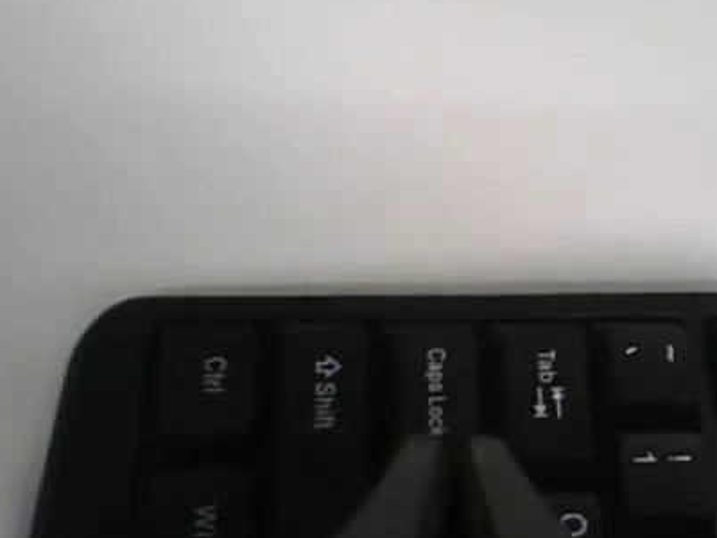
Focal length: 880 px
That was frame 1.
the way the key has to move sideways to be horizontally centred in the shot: right.
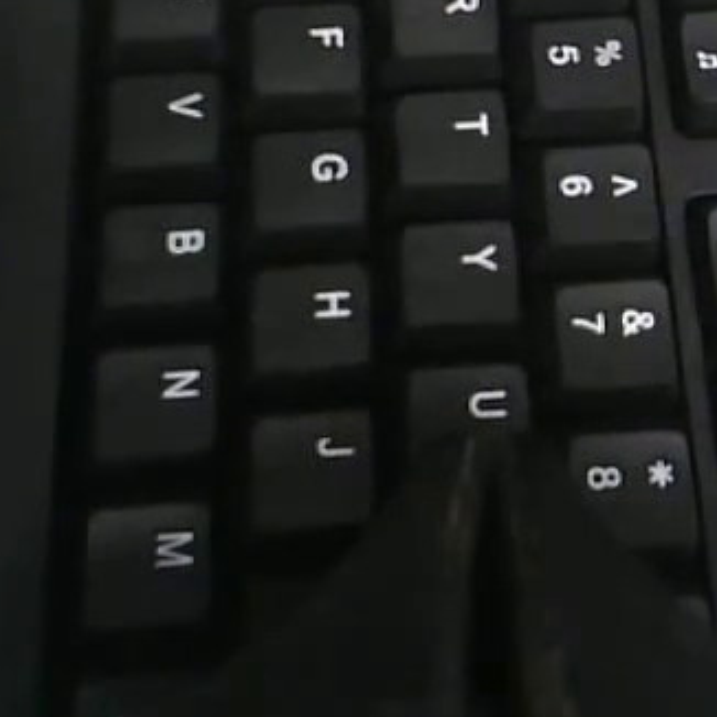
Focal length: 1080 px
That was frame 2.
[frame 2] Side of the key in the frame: left.
